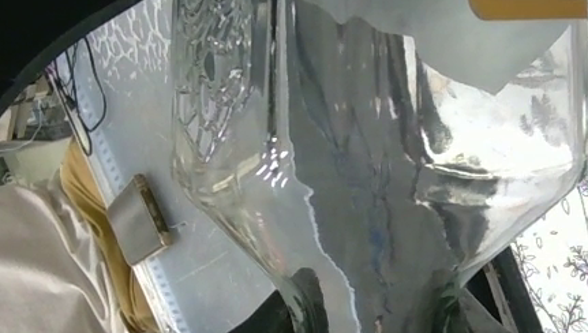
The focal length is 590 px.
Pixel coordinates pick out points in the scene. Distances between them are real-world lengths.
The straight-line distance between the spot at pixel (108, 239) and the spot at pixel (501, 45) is 108 centimeters.
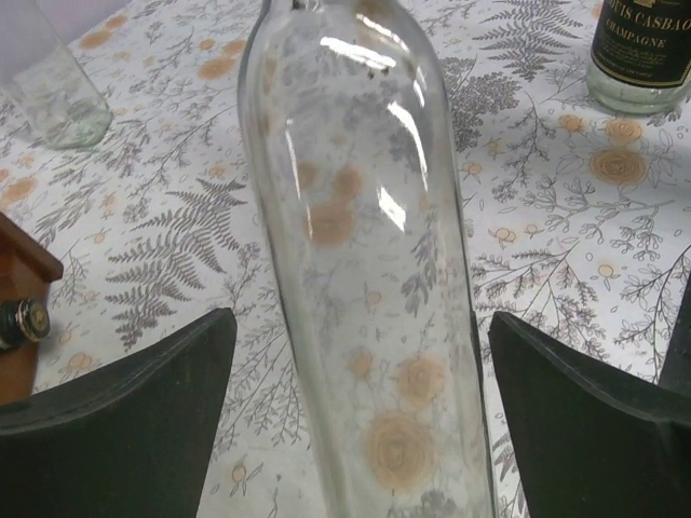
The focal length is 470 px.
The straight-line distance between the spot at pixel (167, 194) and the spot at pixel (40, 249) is 10 centimeters.
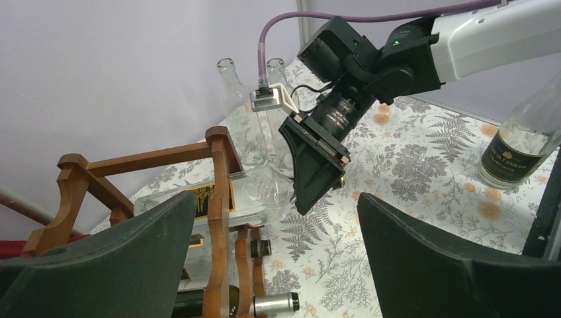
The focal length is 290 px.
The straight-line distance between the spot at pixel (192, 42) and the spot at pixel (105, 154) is 30 centimeters.
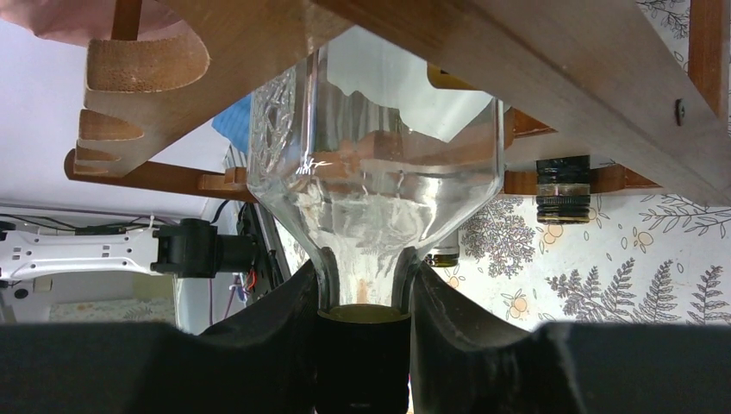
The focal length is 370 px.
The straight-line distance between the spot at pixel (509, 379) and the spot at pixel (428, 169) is 6 centimeters.
